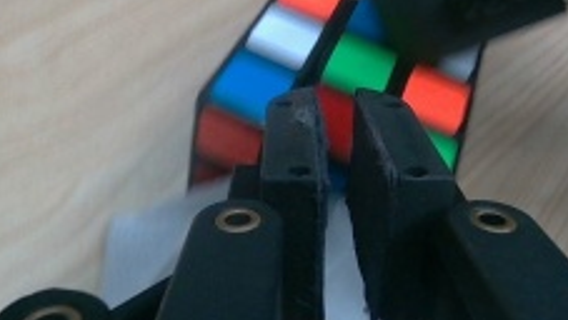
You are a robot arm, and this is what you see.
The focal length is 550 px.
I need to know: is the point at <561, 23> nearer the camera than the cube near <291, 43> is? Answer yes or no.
no
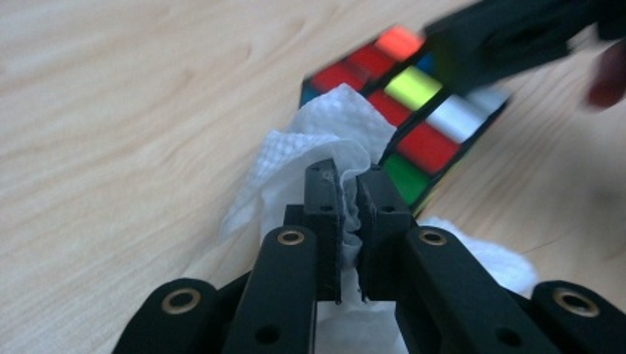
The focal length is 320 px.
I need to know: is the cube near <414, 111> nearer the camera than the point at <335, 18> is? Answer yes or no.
yes
